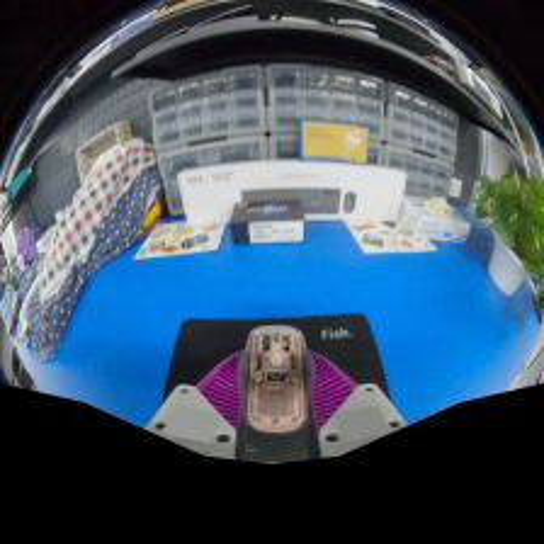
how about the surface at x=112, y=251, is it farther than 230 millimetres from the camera Yes.
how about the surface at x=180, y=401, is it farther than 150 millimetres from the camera No.
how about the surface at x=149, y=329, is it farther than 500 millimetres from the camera No.
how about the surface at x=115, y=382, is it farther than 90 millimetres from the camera Yes.
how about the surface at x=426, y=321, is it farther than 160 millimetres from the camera Yes.
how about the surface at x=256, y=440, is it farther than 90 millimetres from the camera Yes.
